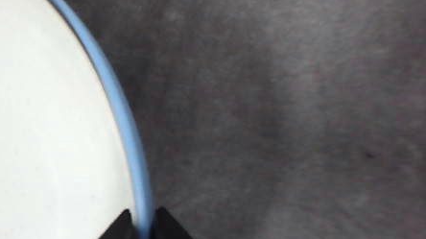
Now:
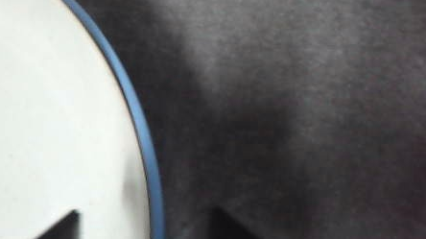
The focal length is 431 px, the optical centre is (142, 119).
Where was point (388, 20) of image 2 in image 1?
[297, 85]
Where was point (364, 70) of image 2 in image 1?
[282, 115]
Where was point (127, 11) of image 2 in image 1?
[130, 64]
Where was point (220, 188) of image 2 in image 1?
[186, 189]
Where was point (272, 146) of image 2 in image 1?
[223, 161]
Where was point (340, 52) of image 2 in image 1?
[268, 103]
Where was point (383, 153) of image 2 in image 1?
[291, 169]
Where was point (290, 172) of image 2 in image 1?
[233, 179]
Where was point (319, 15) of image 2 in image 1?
[256, 78]
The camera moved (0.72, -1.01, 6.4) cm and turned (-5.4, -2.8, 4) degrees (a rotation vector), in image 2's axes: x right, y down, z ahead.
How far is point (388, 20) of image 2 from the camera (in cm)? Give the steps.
In image 1: (297, 85)
Lens distortion: small
Without the rotation = (297, 85) rotated by (5.4, 2.8, -4) degrees = (319, 31)
Parallax in x = 319 - 388 = -69 px
Pixels from centre = 319 - 142 = 177 px
Depth = (focal length · move right - pixels from centre · move ahead) / parallax = (431 · 0.72 - 177 · 6.4) / (-69) = (310.32 - 1132.8) / (-69) = -822.48 / (-69) = 11.9 cm
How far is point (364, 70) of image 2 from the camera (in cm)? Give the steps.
In image 1: (282, 115)
Lens distortion: small
Without the rotation = (282, 115) rotated by (5.4, 2.8, -4) degrees = (305, 63)
Parallax in x = 305 - 364 = -59 px
Pixels from centre = 305 - 142 = 163 px
Depth = (focal length · move right - pixels from centre · move ahead) / parallax = (431 · 0.72 - 163 · 6.4) / (-59) = (310.32 - 1043.2) / (-59) = -732.88 / (-59) = 12.4 cm
